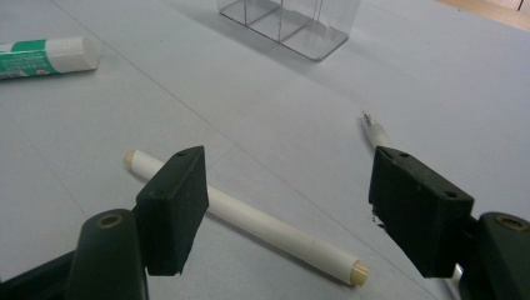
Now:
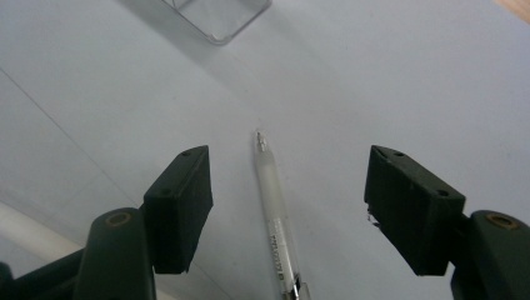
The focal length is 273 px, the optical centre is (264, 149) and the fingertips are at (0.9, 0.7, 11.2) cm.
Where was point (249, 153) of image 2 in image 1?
[358, 130]
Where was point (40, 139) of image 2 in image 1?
[184, 123]
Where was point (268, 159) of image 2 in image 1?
[378, 130]
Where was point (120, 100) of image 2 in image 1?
[244, 97]
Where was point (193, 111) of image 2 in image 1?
[303, 104]
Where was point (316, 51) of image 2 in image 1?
[393, 65]
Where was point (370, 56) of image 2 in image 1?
[439, 68]
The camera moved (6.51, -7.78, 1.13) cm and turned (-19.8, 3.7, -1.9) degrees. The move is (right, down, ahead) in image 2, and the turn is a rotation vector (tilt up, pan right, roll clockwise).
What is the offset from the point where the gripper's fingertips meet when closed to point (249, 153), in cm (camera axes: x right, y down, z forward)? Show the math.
In image 1: (358, 130)
Lens distortion: small
Corrected for the turn = (358, 130) rotated by (19.8, -3.7, 1.9) degrees = (348, 33)
Shift in y = 33 − 153 = -120 px
Pixels from centre = 33 − 149 = -116 px
Depth = (focal length × move down − pixels from centre × move ahead) / shift = (273 × (-7.78) − (-116) × 1.13) / (-120) = (-2123.94 − (-131.08)) / (-120) = -1992.86 / (-120) = 16.6 cm
Right of the camera = (x − centre x) × depth / focal length = (249 − 264) × 16.6 / 273 = -0.9 cm
Down from the camera = (y − centre y) × depth / focal length = (153 − 149) × 16.6 / 273 = 0.2 cm
From the fingertips = (right, down, depth) − fingertips = (-0.9, 0.2, 16.6) − (0.9, 0.7, 11.2) = (-1.8, -0.5, 5.4) cm
Would closing now pinch that exact spot? no
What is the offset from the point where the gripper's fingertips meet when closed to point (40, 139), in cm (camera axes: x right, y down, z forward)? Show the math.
In image 1: (184, 123)
Lens distortion: small
Corrected for the turn = (184, 123) rotated by (19.8, -3.7, 1.9) degrees = (158, 15)
Shift in y = 15 − 139 = -124 px
Pixels from centre = 15 − 149 = -134 px
Depth = (focal length × move down − pixels from centre × move ahead) / shift = (273 × (-7.78) − (-134) × 1.13) / (-124) = (-2123.94 − (-151.42)) / (-124) = -1972.52 / (-124) = 15.9 cm
Right of the camera ≈ -13.2 cm
Down from the camera ≈ -0.6 cm
From the fingertips = (right, down, depth) − fingertips = (-13.2, -0.6, 15.9) − (0.9, 0.7, 11.2) = (-14.1, -1.3, 4.7) cm
Would closing now pinch that exact spot? no
